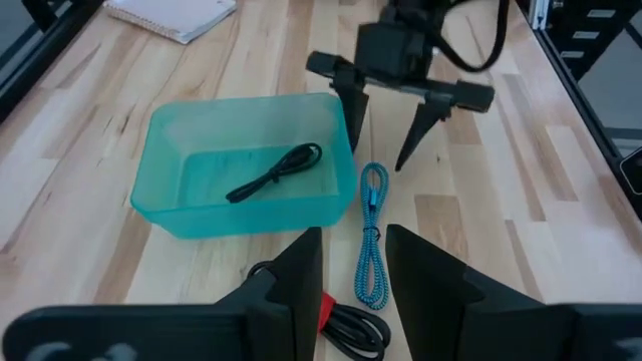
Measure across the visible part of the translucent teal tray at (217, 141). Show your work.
True size ≈ 13.4 cm
Edge pixels: (237, 99), (246, 232)
Size in pixels = √((246 - 237)² + (232 - 99)²) = 133 px
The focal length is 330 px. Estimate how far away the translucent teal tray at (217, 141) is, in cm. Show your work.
Depth = focal length × true size / size in pixels = 330 × 13.4 / 133 = 33.2 cm
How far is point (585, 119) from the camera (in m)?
0.413
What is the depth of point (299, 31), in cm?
51.2
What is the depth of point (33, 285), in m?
0.281
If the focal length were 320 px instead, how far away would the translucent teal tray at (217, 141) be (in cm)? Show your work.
Depth = focal length × true size / size in pixels = 320 × 13.4 / 133 = 32.2 cm
